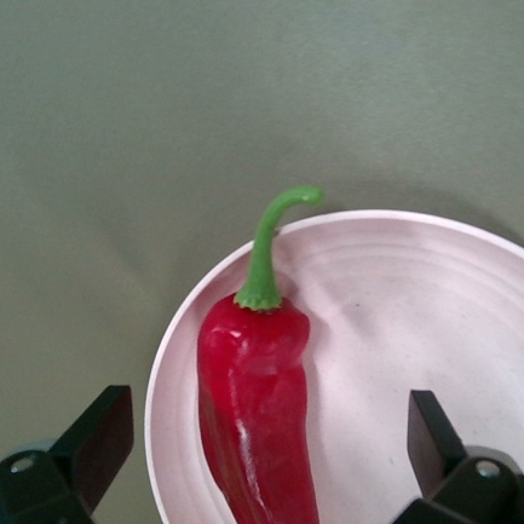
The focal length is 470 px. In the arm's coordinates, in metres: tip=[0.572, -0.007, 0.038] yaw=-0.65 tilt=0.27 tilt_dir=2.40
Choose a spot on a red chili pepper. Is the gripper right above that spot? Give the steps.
Red chili pepper: pixel (254, 408)
Going straight down, the gripper lands at: (278, 406)
Error right in the picture ≈ -0.008 m
Error up in the picture ≈ 0.000 m
Picture right, in the arm's axes = (cos(yaw), sin(yaw)) = (cos(-0.65), sin(-0.65)) = (0.796, -0.605)
Picture up, in the arm's axes = (-sin(yaw), cos(yaw)) = (0.605, 0.796)
Move = error right × picture right + error up × picture up = -0.008 × (0.796, -0.605) + 0.000 × (0.605, 0.796) = (-0.006, 0.005) m
Goal = tip + move = (0.572, -0.007) + (-0.006, 0.005) = (0.566, -0.002) m
Distance to move = √((-0.006)² + 0.005²) = 0.008 m
Lined up (within 0.02 m)? 0.008 < 0.02, so yes
